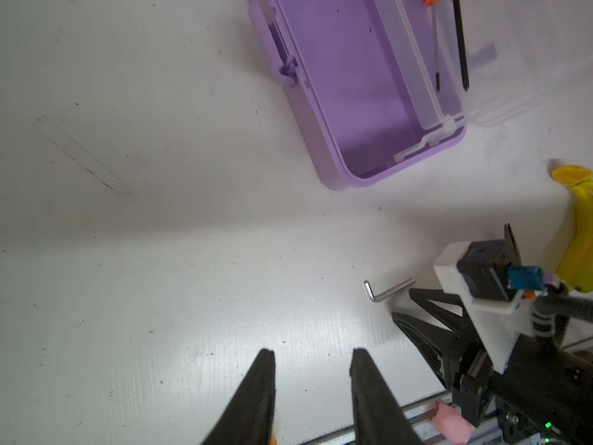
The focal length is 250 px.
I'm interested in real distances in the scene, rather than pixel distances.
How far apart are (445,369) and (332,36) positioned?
0.35 meters

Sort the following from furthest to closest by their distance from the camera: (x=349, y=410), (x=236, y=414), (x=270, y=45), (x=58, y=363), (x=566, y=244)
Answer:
(x=566, y=244)
(x=349, y=410)
(x=58, y=363)
(x=270, y=45)
(x=236, y=414)

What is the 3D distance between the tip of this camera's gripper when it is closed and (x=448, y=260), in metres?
0.14

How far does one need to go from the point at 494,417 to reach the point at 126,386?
43.6cm

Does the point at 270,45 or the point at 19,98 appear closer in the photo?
the point at 270,45

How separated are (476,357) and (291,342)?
0.560ft

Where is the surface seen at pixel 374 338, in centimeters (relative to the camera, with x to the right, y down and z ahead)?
(9.2, 12.7, 28.4)

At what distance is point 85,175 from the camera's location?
0.775ft

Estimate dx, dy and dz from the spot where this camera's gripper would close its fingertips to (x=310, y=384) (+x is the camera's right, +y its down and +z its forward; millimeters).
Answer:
(9, 112, 172)

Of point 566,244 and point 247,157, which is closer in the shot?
point 247,157

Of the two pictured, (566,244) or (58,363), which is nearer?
(58,363)

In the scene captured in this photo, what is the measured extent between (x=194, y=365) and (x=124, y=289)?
9.2 cm

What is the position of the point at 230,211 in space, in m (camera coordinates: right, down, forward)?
(-0.066, -0.010, 0.260)

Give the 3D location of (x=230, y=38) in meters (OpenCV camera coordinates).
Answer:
(-0.069, -0.183, 0.270)

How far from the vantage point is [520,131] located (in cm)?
35.2

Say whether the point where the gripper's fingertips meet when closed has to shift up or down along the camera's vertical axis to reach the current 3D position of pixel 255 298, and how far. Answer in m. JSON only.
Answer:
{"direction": "down", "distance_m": 0.022}

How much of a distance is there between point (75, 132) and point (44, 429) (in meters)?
0.23

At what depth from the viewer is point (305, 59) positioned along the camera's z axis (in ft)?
0.93

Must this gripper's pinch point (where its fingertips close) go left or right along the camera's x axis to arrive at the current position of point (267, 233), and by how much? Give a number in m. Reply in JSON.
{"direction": "left", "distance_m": 0.036}

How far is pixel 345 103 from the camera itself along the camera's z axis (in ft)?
0.95

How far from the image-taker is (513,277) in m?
0.16

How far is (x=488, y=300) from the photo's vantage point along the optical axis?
168mm

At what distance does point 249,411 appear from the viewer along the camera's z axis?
0.07 metres

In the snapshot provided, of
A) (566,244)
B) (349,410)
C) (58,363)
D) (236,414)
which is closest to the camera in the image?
(236,414)

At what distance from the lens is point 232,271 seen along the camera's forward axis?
0.842ft

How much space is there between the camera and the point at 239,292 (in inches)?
10.12

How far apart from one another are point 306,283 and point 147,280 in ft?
0.50
